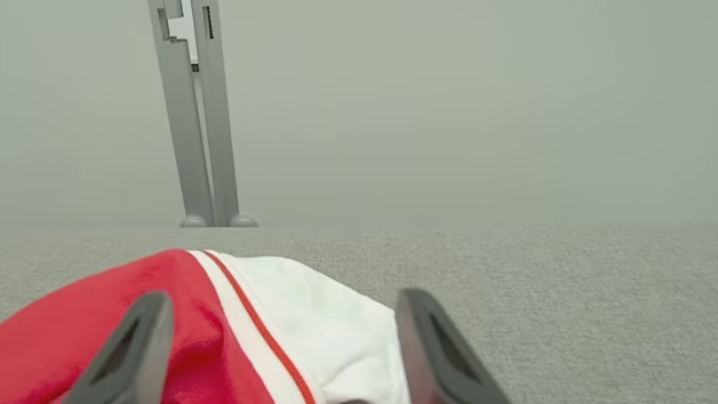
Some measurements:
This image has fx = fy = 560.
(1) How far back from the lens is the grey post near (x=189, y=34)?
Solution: Around 67.6 centimetres.
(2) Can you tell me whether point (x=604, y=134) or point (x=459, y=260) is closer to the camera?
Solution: Point (x=459, y=260).
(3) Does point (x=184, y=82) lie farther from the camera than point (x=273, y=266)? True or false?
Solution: True.
